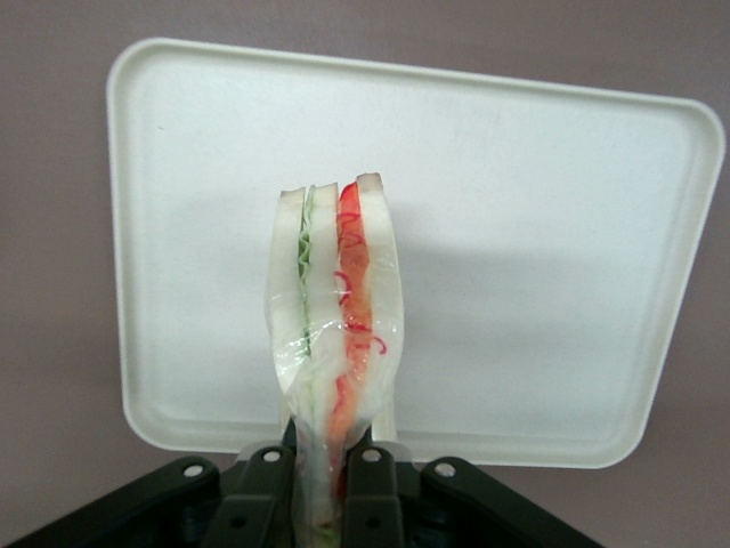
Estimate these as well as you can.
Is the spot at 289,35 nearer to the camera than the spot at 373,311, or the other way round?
Looking at the spot at 373,311 and the spot at 289,35, the camera sits closer to the spot at 373,311.
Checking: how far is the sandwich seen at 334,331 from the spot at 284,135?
The distance of the sandwich seen at 334,331 from the spot at 284,135 is about 17.6 cm.
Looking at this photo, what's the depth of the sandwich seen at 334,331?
In this image, the depth of the sandwich seen at 334,331 is roughly 13.9 cm.
